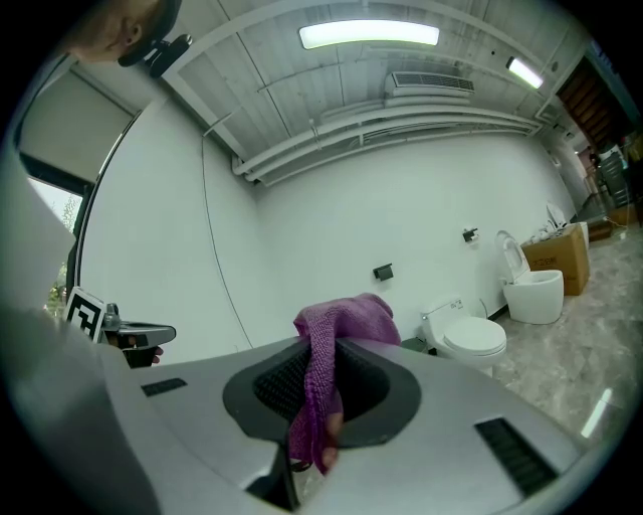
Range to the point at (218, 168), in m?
approx. 1.218 m
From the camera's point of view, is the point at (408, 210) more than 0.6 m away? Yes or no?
yes
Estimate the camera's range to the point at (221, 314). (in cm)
approx. 84.2 cm
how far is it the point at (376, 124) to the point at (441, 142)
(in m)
approx. 1.114 m
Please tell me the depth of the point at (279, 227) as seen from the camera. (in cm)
approx. 177.3 cm
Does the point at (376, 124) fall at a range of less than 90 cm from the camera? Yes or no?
no
